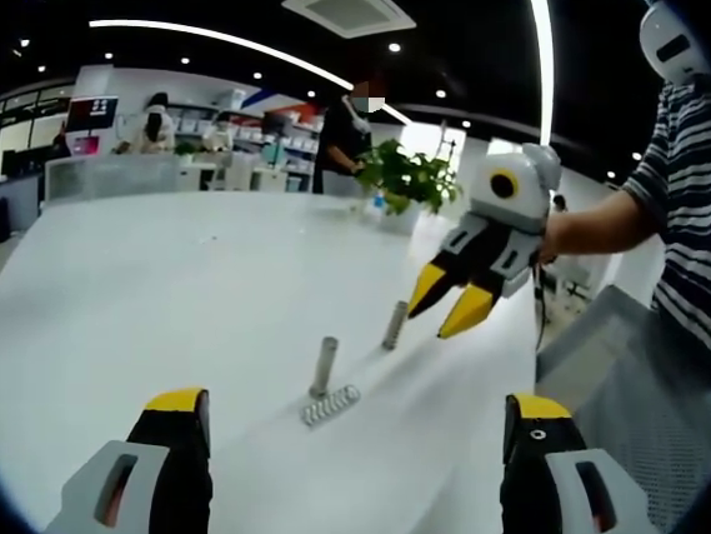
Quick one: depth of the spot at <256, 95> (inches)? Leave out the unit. 159.2
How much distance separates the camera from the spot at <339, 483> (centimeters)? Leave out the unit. 13.0
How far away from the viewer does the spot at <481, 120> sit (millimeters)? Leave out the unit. 3777
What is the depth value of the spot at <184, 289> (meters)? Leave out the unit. 0.293
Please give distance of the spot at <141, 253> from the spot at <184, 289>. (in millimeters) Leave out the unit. 161
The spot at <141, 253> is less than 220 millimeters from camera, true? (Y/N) N
